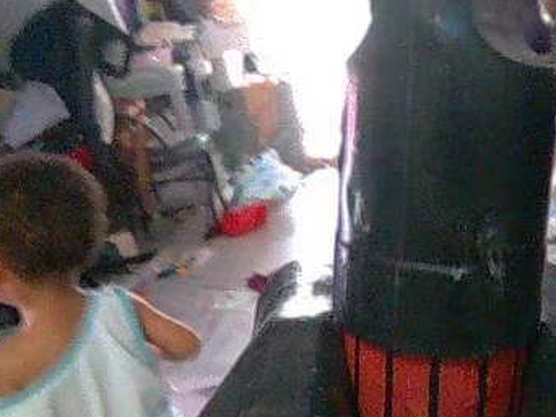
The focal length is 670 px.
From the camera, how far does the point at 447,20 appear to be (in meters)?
0.062

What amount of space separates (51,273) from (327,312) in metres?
0.824

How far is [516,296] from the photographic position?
2.60 inches

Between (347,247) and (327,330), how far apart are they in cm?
1.0

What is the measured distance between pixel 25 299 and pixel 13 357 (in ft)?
0.233

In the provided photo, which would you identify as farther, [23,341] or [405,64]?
[23,341]

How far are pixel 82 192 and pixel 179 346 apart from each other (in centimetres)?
24.0

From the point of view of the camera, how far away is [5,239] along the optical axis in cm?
82.7

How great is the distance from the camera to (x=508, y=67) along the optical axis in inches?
2.42

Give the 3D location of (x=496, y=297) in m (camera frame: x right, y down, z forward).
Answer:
(0.022, 0.009, 0.065)

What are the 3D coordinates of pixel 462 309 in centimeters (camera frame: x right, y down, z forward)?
(1.9, 1.0, 6.5)

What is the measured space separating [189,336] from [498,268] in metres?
0.901

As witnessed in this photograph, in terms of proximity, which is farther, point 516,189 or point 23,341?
point 23,341

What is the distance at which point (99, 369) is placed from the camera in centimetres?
85.6

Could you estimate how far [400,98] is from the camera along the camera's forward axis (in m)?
0.064

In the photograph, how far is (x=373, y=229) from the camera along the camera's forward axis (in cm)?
6.8

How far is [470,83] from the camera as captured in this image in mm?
62

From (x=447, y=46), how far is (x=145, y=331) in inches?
35.23

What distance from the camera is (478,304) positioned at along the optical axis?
0.065 m

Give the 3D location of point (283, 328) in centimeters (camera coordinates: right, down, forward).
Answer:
(0.1, 1.4, 7.5)
